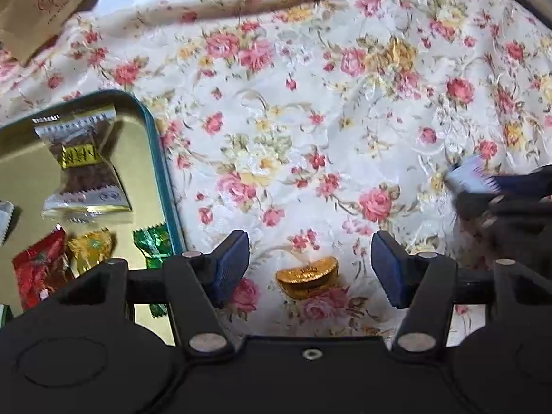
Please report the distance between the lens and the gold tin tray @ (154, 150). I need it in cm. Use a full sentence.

From the lens, the gold tin tray @ (154, 150) is about 20.3 cm away.

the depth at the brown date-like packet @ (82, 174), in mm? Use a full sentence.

Along the camera's viewing axis, the brown date-like packet @ (82, 174) is 193 mm out.

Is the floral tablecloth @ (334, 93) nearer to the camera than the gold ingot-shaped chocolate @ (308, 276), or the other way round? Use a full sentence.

For the gold ingot-shaped chocolate @ (308, 276) versus the floral tablecloth @ (334, 93), closer to the camera is the gold ingot-shaped chocolate.

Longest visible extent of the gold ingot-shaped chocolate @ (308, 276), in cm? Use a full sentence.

Based on the photo, the length of the gold ingot-shaped chocolate @ (308, 276) is estimated at 3.6 cm.

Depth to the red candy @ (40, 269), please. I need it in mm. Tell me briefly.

The red candy @ (40, 269) is at a depth of 163 mm.

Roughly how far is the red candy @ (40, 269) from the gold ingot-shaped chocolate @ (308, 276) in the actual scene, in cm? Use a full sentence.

The 3D distance between the red candy @ (40, 269) and the gold ingot-shaped chocolate @ (308, 276) comes to 17.1 cm.

